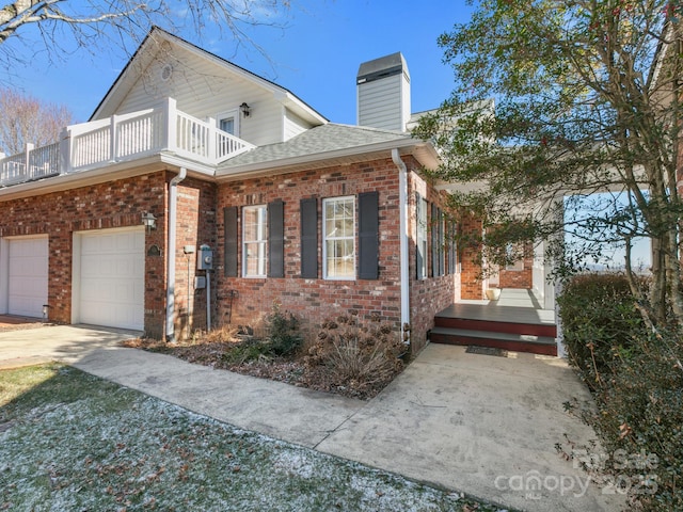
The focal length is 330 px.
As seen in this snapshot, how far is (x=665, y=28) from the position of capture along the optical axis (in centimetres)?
291

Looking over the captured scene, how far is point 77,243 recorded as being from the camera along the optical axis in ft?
28.5

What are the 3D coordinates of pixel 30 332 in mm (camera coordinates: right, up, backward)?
(-7225, -1772, -7746)

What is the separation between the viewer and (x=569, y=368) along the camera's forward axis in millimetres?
5215

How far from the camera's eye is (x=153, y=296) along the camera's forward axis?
6.92 m

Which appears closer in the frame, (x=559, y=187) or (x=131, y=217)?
(x=559, y=187)

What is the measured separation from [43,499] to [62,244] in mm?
8437

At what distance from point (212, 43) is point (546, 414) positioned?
269 inches

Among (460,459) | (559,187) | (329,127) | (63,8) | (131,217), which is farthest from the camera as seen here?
(329,127)

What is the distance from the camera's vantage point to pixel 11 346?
6.40 metres

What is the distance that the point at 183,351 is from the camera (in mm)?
6121

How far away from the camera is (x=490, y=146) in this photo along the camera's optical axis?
3.70m

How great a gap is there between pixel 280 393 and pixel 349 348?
1.13 m

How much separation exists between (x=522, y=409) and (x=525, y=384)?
2.94ft

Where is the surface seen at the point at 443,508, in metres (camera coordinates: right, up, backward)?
(0.68, -1.69, -2.24)

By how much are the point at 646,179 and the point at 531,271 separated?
1221 cm

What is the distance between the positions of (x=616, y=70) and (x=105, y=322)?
34.4ft

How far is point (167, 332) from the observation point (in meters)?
6.73

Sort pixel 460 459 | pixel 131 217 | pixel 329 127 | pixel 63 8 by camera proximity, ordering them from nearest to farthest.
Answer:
pixel 460 459 < pixel 63 8 < pixel 131 217 < pixel 329 127

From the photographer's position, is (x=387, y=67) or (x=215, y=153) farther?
(x=387, y=67)

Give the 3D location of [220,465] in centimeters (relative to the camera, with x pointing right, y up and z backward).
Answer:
(-99, -171, -272)

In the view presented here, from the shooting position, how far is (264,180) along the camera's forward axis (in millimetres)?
7320

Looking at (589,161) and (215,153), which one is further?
(215,153)
